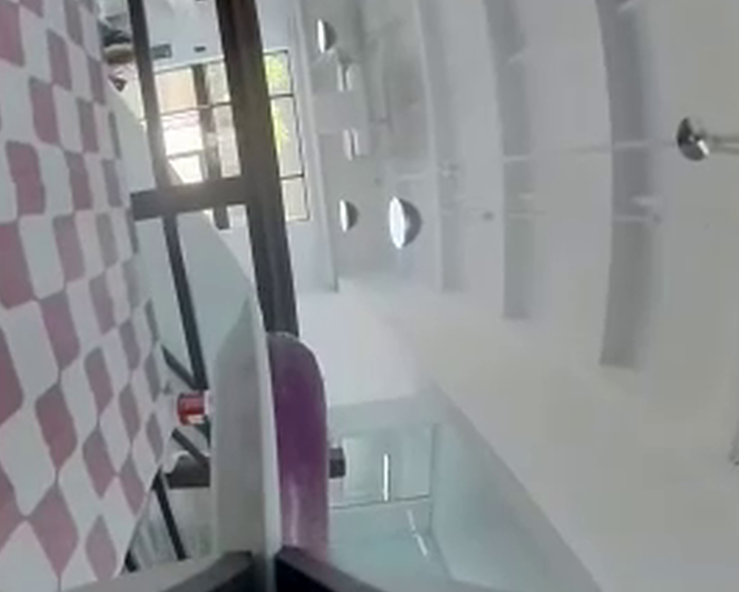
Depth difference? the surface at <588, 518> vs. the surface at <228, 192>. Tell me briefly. About 58.6 inches.
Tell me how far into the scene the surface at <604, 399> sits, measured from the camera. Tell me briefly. 128.4 inches.
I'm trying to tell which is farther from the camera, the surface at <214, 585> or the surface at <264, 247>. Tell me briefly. the surface at <264, 247>
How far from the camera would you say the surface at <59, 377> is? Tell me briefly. Close to 14.9 inches.
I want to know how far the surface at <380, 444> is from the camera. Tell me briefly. The camera is 174.2 inches from the surface at <380, 444>.
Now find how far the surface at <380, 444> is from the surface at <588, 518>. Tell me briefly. Best guess: 96.7 inches.
